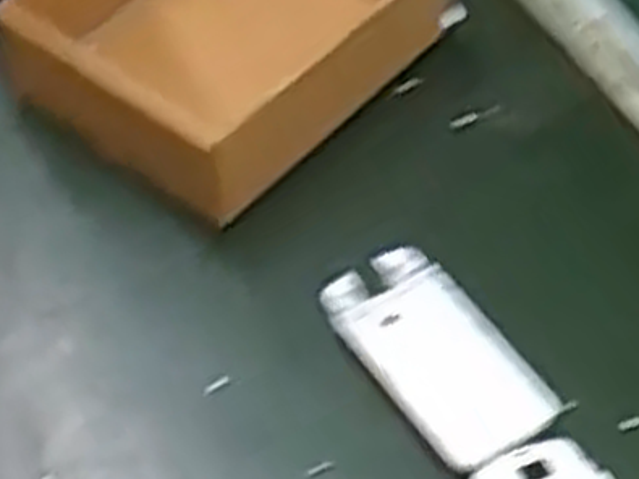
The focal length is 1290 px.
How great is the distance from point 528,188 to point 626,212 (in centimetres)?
4.3

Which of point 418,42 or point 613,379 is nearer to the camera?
point 613,379

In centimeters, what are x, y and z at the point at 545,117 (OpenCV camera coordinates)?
(10.3, -5.5, 59.9)

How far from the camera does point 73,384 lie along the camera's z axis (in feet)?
1.632

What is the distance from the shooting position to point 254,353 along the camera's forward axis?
50.9cm

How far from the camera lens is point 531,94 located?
0.604 m

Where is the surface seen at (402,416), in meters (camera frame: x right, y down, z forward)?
(0.031, 0.067, 0.488)

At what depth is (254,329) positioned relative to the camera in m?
0.515

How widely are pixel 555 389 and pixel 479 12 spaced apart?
21.1cm

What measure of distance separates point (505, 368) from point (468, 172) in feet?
0.360

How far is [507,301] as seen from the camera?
529 millimetres

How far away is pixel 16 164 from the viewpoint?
0.555 m

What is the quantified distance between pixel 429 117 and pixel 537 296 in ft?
0.364

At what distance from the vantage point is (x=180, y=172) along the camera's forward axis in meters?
0.535

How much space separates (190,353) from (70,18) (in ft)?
0.617

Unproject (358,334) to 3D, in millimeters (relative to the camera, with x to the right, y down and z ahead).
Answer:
(15, 37, 508)

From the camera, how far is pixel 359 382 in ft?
1.640

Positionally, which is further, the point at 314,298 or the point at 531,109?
the point at 531,109

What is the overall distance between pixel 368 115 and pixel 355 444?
0.572 feet

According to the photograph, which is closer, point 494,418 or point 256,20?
point 494,418

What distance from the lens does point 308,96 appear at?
1.795 feet
